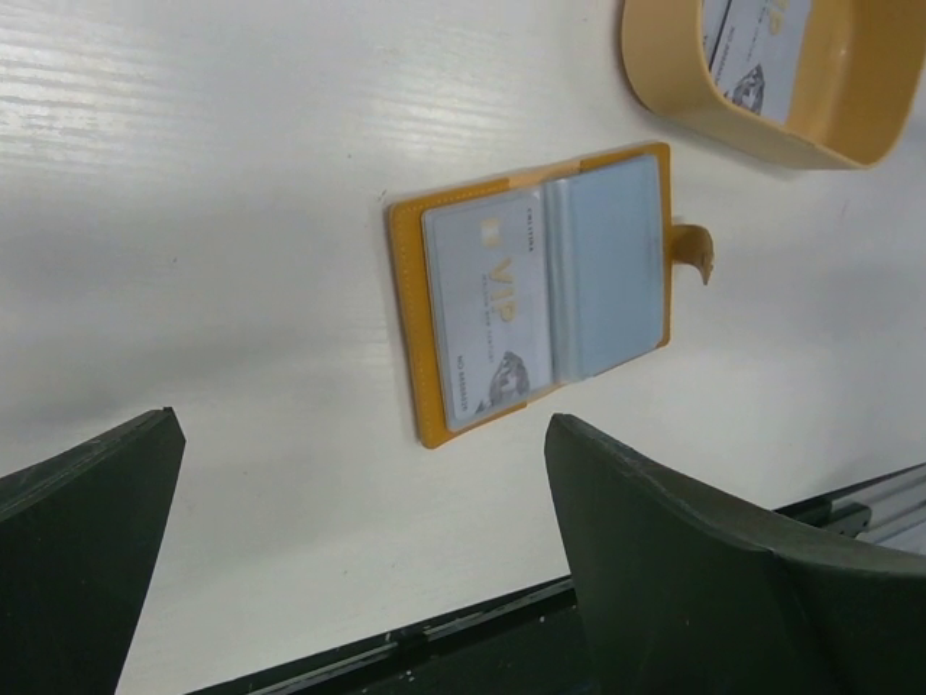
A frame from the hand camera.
Reading the picture downward from its upper edge, which comes last, the silvery credit card at column 485, row 235 or the silvery VIP card at column 761, row 78? the silvery credit card
Is it wrong to say the silvery credit card at column 485, row 235 isn't to the right of the silvery VIP card at column 761, row 78? no
Moving the center of a region of interest from the silvery VIP card at column 761, row 78 over to the silvery credit card at column 485, row 235, is the horizontal move to the left or right? left
